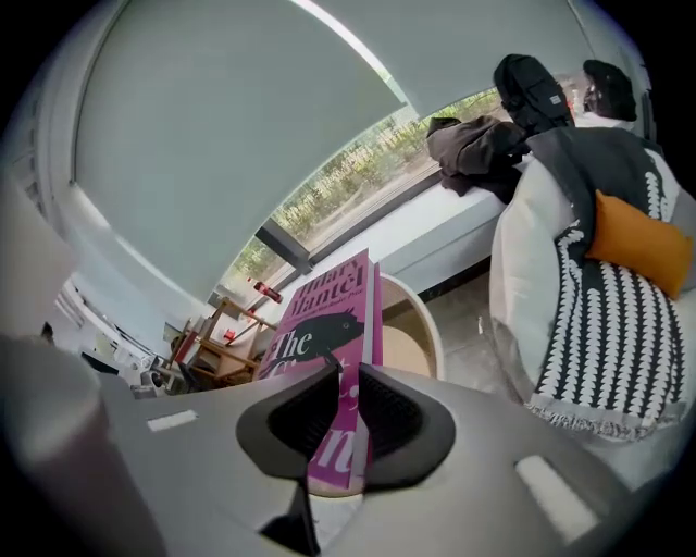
Given the book @ [323, 314] and point [369, 227], return the one closer to the camera. Use a full sentence.

Measured from the camera, the closer of the book @ [323, 314] and point [369, 227] is the book @ [323, 314].

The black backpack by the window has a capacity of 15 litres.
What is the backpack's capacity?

15 litres

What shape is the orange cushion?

Roughly rectangular

What distance is point [449, 147] from the camera at? Use a full sentence.

From the lens, point [449, 147] is about 433 millimetres away.

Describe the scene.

A gripper with black fingertips is at a pink Hilary Mantel book on a round, pale surface. To the right, a light seat holds a black-and-white patterned throw and an orange cushion, with a black backpack and dark clothing near the window. Large grey blinds cover most of the windows, with greenery visible below them.

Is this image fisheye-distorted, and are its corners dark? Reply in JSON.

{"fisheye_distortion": true, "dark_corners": true}

